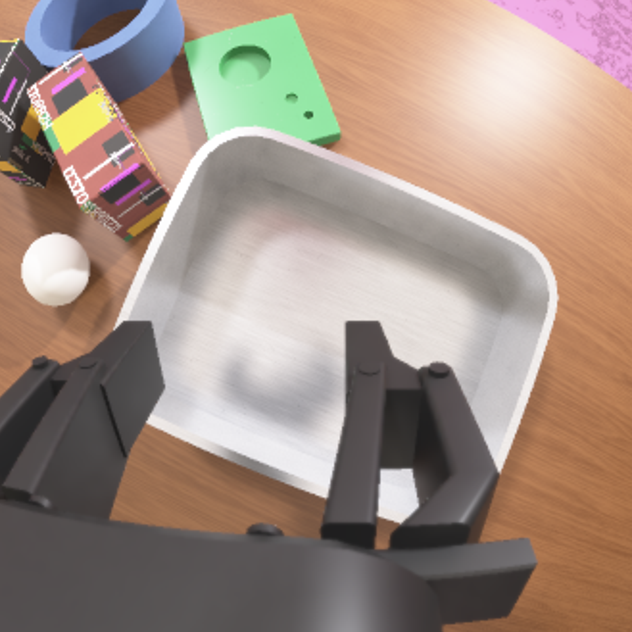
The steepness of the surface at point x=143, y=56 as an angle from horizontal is 90°.
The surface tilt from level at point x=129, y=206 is 90°.
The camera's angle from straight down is 6°.
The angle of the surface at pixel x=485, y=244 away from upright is 0°.
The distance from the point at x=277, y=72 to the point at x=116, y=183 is 5 in.
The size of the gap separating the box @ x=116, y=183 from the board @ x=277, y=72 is 1 in.
